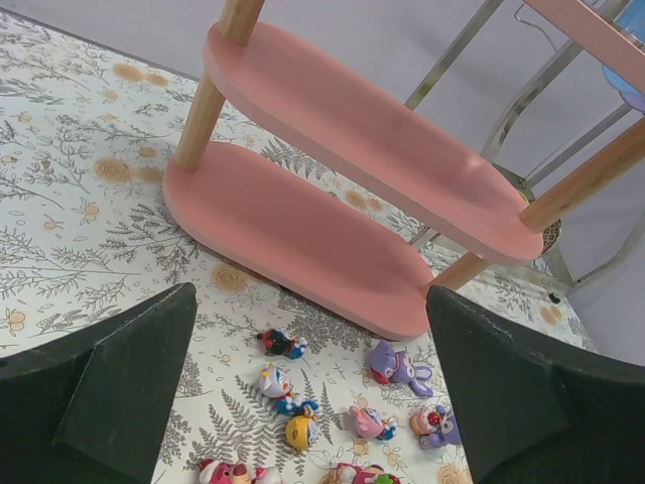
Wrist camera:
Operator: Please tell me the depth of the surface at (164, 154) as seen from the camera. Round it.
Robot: 0.50 metres
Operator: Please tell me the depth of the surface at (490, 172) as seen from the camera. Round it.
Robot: 0.46 metres
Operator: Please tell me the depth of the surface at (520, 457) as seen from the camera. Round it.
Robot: 0.08 metres
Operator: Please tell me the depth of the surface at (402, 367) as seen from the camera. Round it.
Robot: 0.44 metres
